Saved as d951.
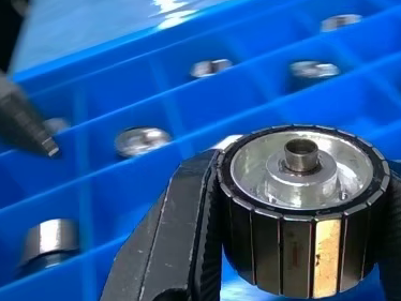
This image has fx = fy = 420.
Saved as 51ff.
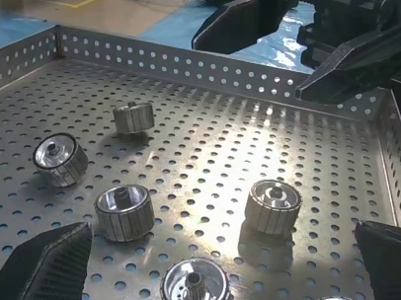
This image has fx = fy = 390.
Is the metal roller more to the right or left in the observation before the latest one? right
